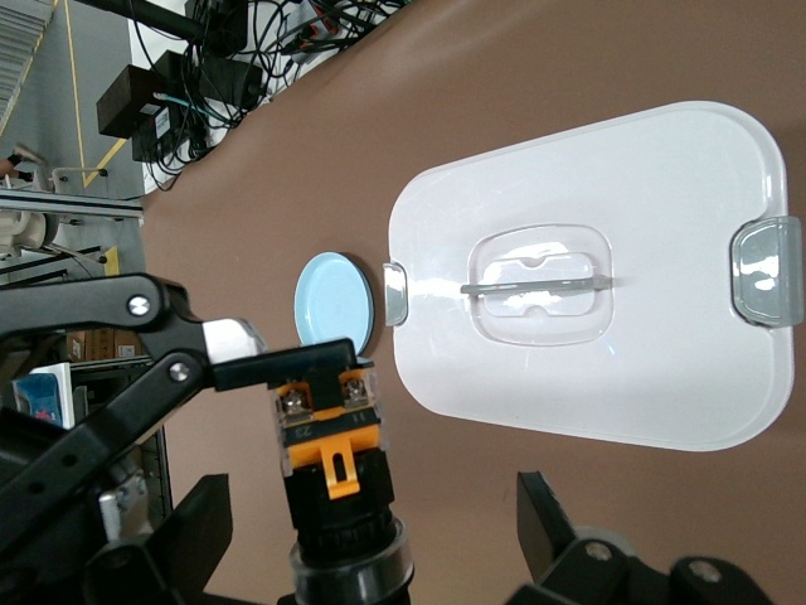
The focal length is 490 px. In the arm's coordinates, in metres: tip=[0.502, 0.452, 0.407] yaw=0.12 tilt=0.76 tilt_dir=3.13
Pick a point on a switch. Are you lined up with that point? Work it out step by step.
Switch: pixel (331, 468)
Where the gripper would land if lowered straight down: (374, 482)
Error right in the image ≈ 0.011 m (measured parallel to the ground, though from here the point appears left of the landing spot)
Error up in the image ≈ 0.015 m
Image right, in the arm's axes = (cos(yaw), sin(yaw)) = (cos(0.12), sin(0.12)) = (0.993, 0.120)
Image up, in the arm's axes = (-sin(yaw), cos(yaw)) = (-0.120, 0.993)
Move = error right · image right + error up · image up = 0.011 · (0.993, 0.120) + 0.015 · (-0.120, 0.993) = (0.009, 0.016) m
Goal = tip + move = (0.502, 0.452) + (0.009, 0.016) = (0.511, 0.468) m
Distance to move = √(0.009² + 0.016²) = 0.018 m
Lined up (within 0.02 m)? 0.018 < 0.02, so yes
